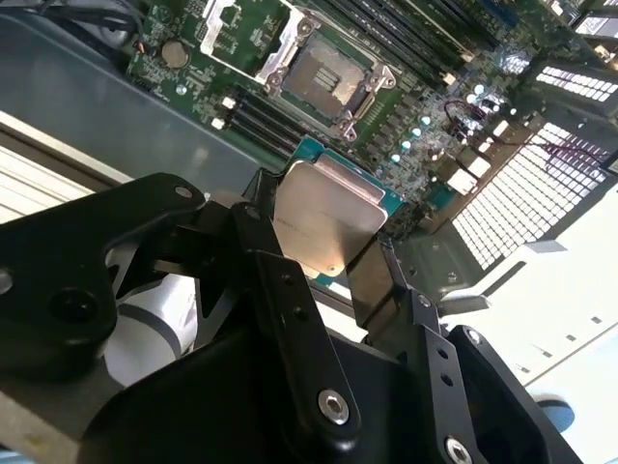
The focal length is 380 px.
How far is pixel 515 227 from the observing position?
0.28 meters

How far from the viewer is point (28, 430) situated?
0.05m

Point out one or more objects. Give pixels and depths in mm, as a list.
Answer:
- cpu (326,214): 142 mm

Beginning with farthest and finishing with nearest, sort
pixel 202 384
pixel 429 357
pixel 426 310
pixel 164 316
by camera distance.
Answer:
pixel 164 316
pixel 426 310
pixel 429 357
pixel 202 384

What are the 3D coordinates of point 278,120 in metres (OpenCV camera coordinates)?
(-0.026, -0.098, 0.338)

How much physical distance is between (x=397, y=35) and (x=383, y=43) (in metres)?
0.01

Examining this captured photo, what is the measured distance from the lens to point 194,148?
1.127ft

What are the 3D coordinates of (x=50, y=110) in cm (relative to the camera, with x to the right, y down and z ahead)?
(-22.4, -10.5, 32.8)

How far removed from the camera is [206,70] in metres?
0.32

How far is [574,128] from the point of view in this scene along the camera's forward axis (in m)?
0.27

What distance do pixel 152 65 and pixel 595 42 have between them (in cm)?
34.0

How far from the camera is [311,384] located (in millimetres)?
64

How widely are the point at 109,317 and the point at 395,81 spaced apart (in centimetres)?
31.4

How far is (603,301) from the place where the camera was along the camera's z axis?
492 millimetres

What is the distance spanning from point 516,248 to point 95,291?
0.26 m

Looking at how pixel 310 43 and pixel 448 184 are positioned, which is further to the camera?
pixel 448 184

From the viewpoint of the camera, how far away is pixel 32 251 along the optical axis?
6.7cm

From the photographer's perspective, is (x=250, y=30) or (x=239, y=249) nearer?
(x=239, y=249)
